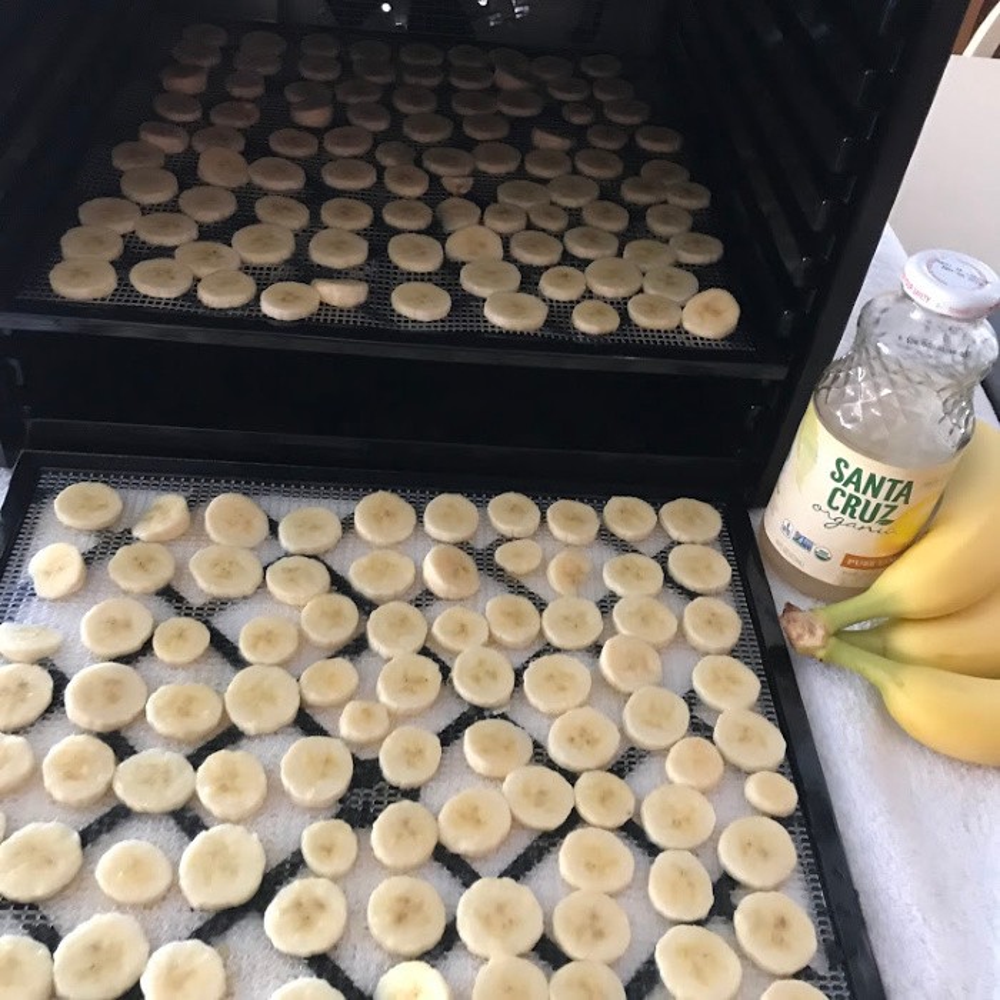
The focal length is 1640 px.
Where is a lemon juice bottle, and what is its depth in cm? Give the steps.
Location: (885, 427)
Edges: (802, 590), (970, 259)
Size in pixels = √((970 - 802)² + (590 - 259)²) = 371 px
Actual size ≈ 14.7 cm
Depth = focal length · actual size / size in pixels = 1640 · 14.7 / 371 = 65.0 cm
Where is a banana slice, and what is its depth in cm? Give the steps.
Location: (775, 933)
Edges: (743, 897), (805, 966)
Size in pixels = √((805 - 743)² + (966 - 897)²) = 93 px
Actual size ≈ 3.2 cm
Depth = focal length · actual size / size in pixels = 1640 · 3.2 / 93 = 56.4 cm
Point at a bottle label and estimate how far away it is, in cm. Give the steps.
Location: (846, 507)
Edges: (767, 506), (933, 509)
Size in pixels = √((933 - 767)² + (509 - 506)²) = 166 px
Actual size ≈ 6.5 cm
Depth = focal length · actual size / size in pixels = 1640 · 6.5 / 166 = 64.2 cm
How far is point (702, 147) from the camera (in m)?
0.77
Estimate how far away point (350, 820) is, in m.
0.59
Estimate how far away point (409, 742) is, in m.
0.60
